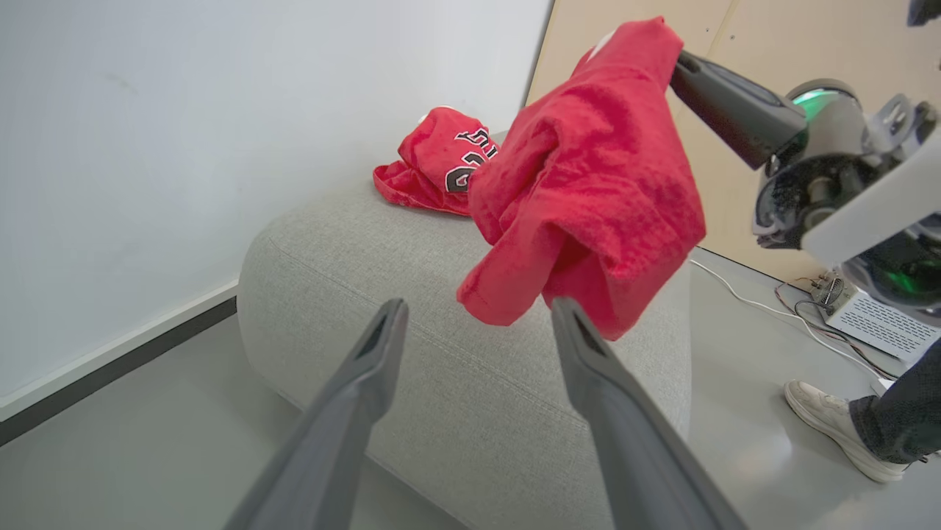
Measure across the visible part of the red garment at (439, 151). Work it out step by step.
Physical span ≈ 14.8 cm
Opposite edges: (415, 207), (457, 112)
Span in the image = sqrt((457 - 415)^2 + (207 - 112)^2) = 104 px
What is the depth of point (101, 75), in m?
0.39
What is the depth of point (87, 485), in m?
0.44
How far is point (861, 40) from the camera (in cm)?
98.2
